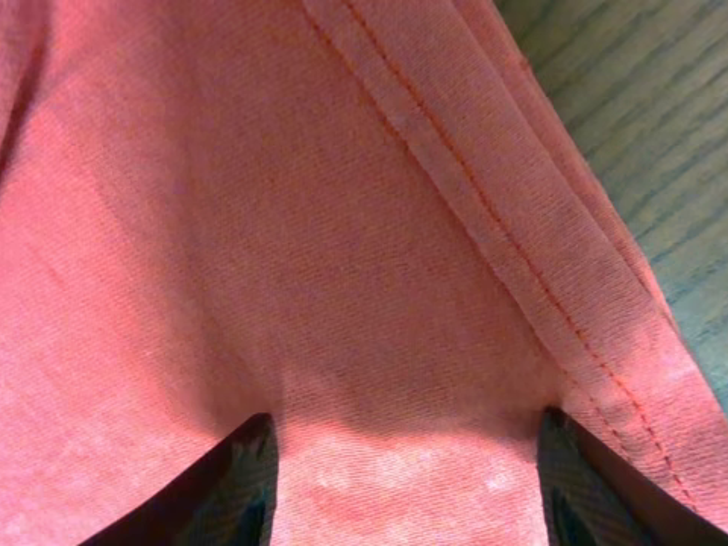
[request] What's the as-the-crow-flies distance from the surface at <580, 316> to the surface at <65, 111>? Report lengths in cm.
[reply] Approximately 9.9 cm
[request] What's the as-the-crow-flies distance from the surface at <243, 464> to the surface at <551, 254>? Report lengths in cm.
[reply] Approximately 6.2 cm
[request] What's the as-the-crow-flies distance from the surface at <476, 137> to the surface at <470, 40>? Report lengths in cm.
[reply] Approximately 1.5 cm
